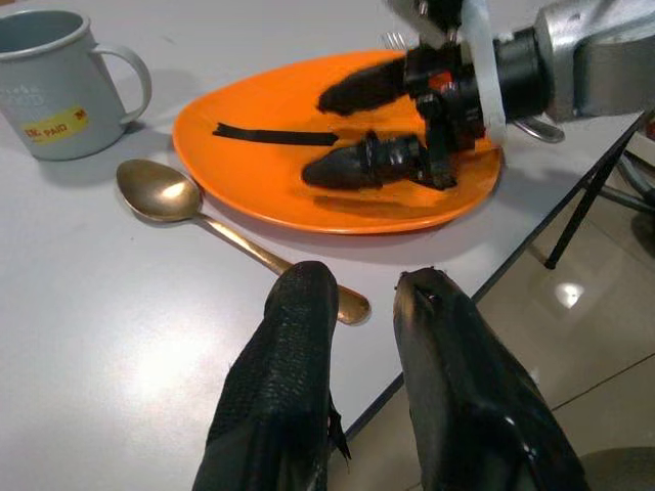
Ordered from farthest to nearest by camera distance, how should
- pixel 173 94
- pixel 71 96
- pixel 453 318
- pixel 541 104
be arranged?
pixel 173 94, pixel 71 96, pixel 541 104, pixel 453 318

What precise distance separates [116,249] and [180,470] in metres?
0.140

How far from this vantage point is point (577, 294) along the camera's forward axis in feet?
3.189

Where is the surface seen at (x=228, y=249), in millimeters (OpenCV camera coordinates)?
(-59, 1, 247)

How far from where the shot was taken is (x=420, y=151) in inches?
9.05

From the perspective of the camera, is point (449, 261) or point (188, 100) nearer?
point (449, 261)

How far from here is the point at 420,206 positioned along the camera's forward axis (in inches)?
9.97

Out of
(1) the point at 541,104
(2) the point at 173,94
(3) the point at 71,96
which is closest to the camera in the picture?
(1) the point at 541,104

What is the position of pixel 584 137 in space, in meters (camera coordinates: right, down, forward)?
(0.186, -0.080, 0.304)

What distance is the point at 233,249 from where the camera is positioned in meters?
0.247

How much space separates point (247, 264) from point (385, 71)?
0.148m

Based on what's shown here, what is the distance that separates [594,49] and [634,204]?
1.208 m

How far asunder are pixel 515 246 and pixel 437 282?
17.3 cm

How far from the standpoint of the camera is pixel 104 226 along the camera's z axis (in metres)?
0.266

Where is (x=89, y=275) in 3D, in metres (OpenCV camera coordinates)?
(-0.138, 0.016, 0.241)

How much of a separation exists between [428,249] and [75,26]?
292 mm

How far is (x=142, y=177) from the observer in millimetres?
279

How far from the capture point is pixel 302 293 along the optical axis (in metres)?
0.077

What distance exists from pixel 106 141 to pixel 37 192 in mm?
61

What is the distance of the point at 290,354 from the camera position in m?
0.065

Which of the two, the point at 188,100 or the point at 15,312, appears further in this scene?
the point at 188,100

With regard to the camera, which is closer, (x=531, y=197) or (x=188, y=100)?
(x=531, y=197)

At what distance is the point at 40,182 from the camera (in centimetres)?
29.9
